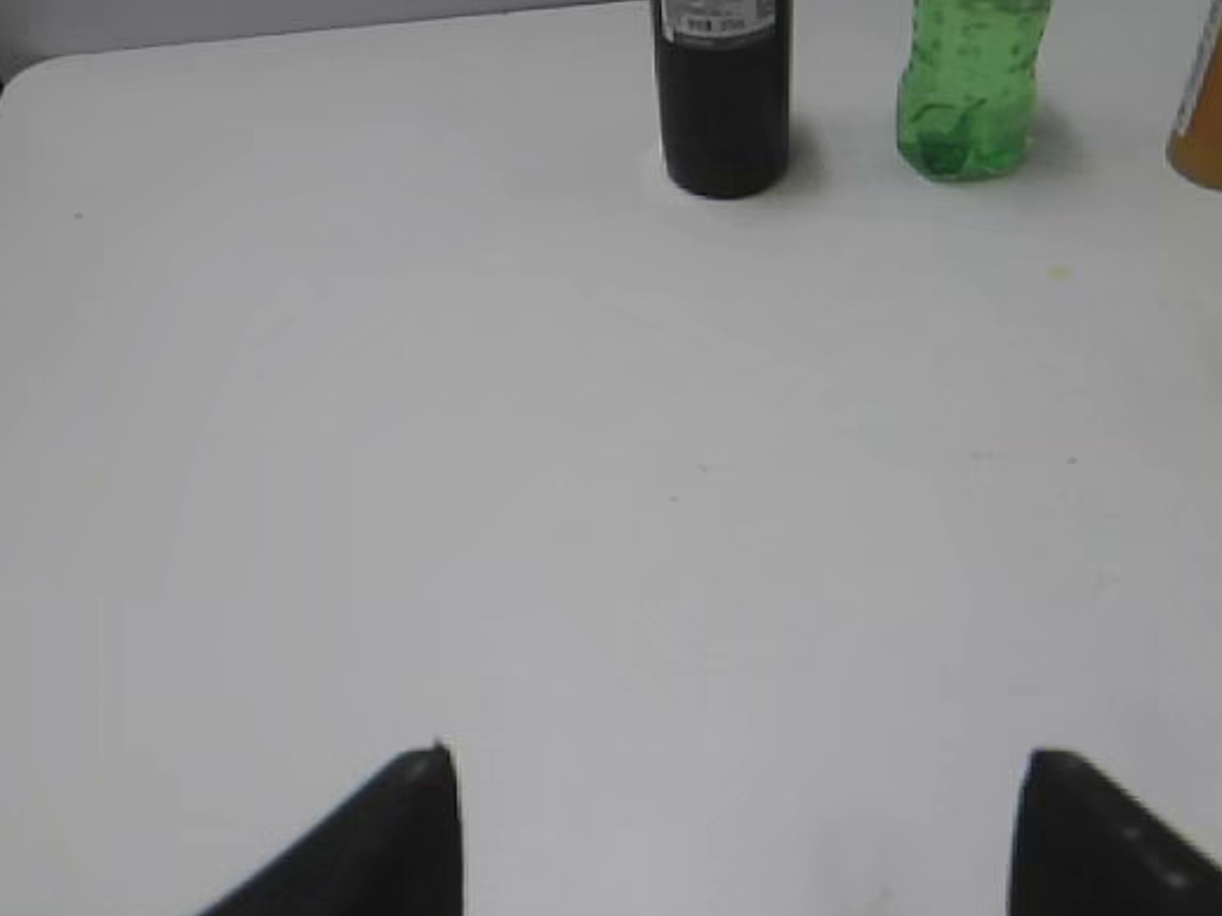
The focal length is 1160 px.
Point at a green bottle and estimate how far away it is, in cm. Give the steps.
Position in the image: (971, 78)
Edges: (905, 74), (1035, 96)
Size in pixels = sqrt((1035 - 905)^2 + (96 - 74)^2) = 132 px
True size ≈ 5.7 cm
Distance from the camera = focal length * true size / size in pixels = 1160 * 5.7 / 132 = 50.1 cm
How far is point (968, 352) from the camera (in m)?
0.46
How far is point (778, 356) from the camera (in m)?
0.46
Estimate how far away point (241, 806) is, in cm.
35.1
